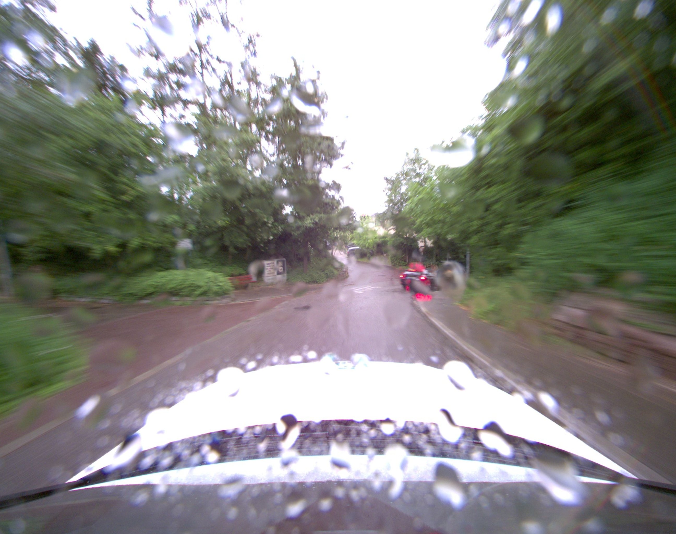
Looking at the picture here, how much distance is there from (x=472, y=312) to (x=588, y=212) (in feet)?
11.3

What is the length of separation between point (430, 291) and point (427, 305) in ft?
24.8

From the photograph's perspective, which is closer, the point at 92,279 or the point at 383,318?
the point at 383,318

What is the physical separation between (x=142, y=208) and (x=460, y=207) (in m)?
13.7

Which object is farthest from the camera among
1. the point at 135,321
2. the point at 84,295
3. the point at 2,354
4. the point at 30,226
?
the point at 84,295

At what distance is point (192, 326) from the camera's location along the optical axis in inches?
263

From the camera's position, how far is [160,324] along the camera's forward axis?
7179 mm

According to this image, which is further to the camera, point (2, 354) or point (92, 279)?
point (92, 279)

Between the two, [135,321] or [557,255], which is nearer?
[557,255]

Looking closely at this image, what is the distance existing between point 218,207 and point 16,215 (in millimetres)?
8219

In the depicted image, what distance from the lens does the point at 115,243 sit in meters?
9.91

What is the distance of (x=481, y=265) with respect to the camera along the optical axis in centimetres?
1008

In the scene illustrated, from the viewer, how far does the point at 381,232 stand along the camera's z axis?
44.6 meters

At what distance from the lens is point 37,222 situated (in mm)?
5140

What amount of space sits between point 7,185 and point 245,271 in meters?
11.4

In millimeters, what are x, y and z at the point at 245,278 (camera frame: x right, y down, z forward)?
(-5385, 711, 14051)

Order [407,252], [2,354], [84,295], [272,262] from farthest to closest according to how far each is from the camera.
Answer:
[407,252]
[272,262]
[84,295]
[2,354]

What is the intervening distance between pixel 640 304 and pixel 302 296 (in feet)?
36.3

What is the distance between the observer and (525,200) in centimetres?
582

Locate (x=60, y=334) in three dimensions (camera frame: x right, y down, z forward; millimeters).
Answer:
(-4071, 985, 3654)

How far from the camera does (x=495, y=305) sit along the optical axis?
6133 millimetres

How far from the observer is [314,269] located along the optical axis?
20090mm

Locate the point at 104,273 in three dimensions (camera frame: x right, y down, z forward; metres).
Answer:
(-11.20, 0.37, 11.91)
